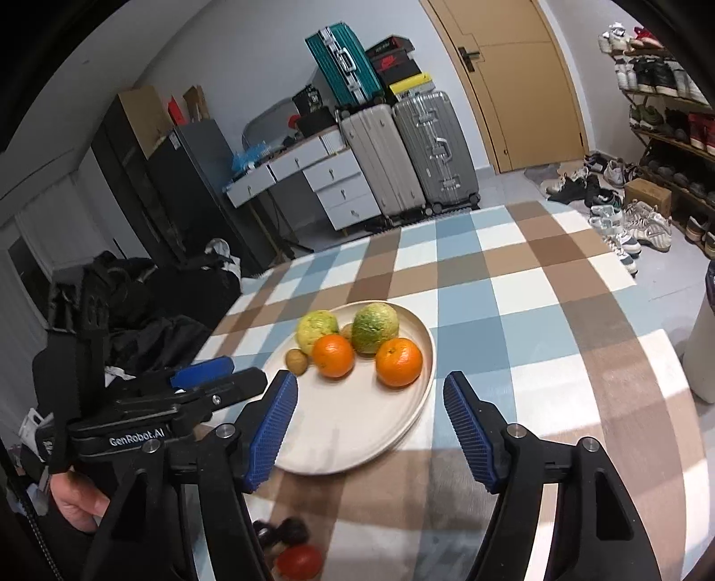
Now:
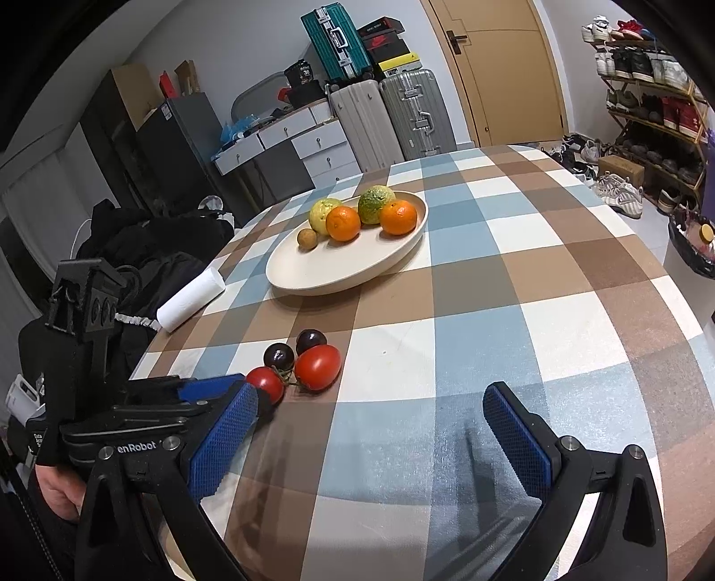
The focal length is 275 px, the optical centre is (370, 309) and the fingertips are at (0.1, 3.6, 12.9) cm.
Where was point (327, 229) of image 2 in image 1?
[316, 360]
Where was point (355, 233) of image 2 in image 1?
[348, 367]
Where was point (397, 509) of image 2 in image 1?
out of view
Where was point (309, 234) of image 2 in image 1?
[297, 359]
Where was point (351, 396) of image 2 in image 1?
out of view
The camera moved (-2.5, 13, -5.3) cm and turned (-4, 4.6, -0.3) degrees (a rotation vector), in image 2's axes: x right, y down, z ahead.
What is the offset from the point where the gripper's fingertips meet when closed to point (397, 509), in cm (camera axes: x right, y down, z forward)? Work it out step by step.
In image 1: out of view, so can't triangulate
Depth by eye ≈ 11.1 cm
Right of the camera ≈ 1.4 cm
Down from the camera ≈ 10.1 cm
From the fingertips = (right, down, depth) − fingertips = (1.4, 10.1, 11.1) − (0.1, 3.6, 12.9) = (1.3, 6.5, -1.8) cm
Is that point where the fingertips would close? no
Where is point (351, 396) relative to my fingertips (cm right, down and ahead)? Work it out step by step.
In image 1: out of view, so can't triangulate
Depth by eye ≈ 17.3 cm
Right of the camera ≈ -1.2 cm
Down from the camera ≈ 5.7 cm
From the fingertips = (right, down, depth) − fingertips = (-1.2, 5.7, 17.3) − (0.1, 3.6, 12.9) = (-1.3, 2.1, 4.4) cm
Is that point where the fingertips would close? no
